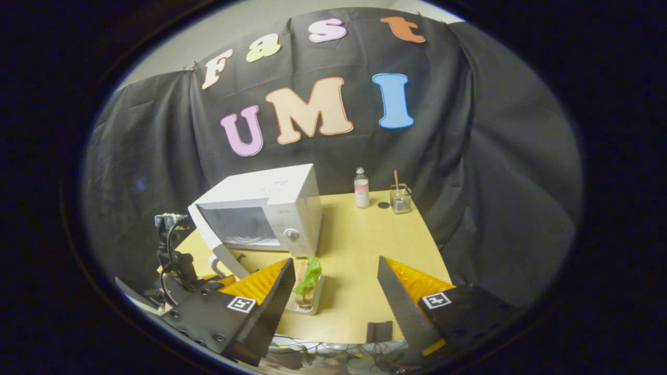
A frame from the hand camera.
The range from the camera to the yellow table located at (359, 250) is 49.8 centimeters.
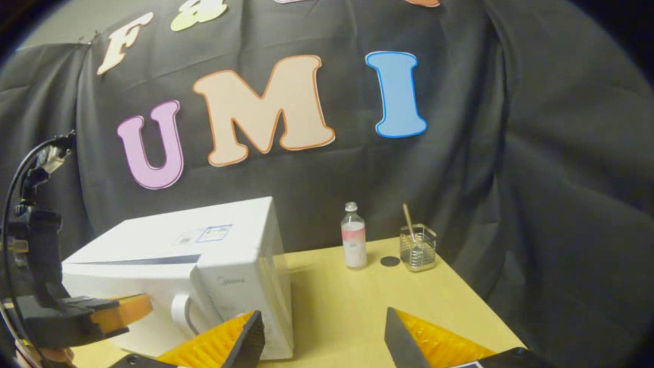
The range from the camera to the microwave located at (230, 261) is 25.0 centimeters.
